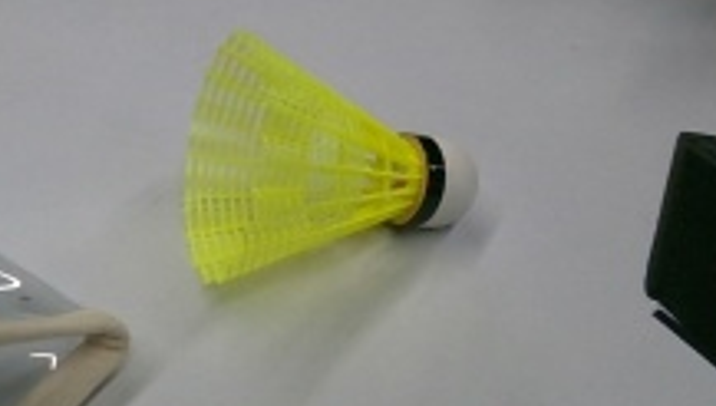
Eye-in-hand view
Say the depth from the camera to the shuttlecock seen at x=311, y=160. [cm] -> Close to 19.0cm.
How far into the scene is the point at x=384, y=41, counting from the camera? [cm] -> 31.4cm.
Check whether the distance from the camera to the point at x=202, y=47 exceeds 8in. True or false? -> True.
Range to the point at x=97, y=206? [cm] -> The depth is 20.8cm.
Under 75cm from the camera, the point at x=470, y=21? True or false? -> True.
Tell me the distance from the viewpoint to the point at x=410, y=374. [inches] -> Close to 6.9in.
